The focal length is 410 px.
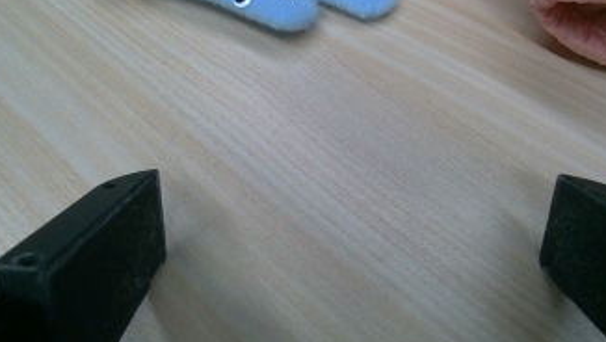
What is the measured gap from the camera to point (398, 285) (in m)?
0.096

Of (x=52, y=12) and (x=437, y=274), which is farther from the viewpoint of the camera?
(x=52, y=12)

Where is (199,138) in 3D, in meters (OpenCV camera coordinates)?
(-0.029, -0.009, 0.115)

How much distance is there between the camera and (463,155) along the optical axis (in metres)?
0.111

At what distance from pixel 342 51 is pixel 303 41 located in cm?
1.3

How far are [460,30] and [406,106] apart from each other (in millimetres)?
37

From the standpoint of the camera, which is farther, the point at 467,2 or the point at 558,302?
the point at 467,2

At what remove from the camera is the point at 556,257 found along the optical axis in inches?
3.14

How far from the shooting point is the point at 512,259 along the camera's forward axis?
0.098 meters

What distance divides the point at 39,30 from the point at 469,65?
0.141 metres

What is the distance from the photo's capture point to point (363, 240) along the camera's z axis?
101mm

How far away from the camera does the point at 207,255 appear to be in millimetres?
101

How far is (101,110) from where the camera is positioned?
0.120 m

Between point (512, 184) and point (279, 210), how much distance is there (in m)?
0.062

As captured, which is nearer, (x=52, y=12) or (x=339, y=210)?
(x=339, y=210)

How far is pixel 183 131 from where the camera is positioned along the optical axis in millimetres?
116

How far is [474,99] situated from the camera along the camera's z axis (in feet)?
0.389

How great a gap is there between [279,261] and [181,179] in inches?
1.37

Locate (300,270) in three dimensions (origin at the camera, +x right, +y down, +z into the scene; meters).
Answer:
(-0.001, 0.024, 0.098)

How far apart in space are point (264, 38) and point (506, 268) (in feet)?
0.318

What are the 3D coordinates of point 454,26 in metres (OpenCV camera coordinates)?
(0.050, -0.048, 0.131)
